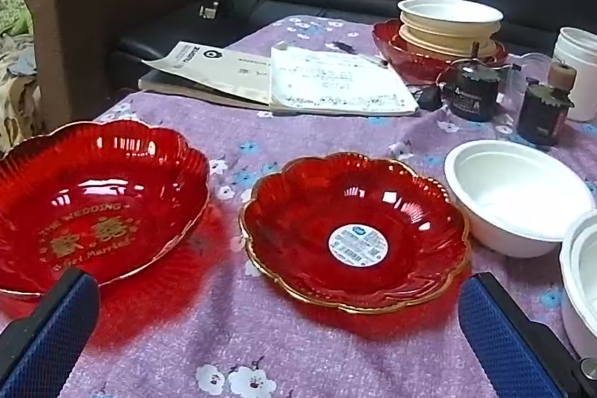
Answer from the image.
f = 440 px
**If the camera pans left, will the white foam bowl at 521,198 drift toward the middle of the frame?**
no

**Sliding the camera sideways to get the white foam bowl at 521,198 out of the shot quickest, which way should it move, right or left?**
left

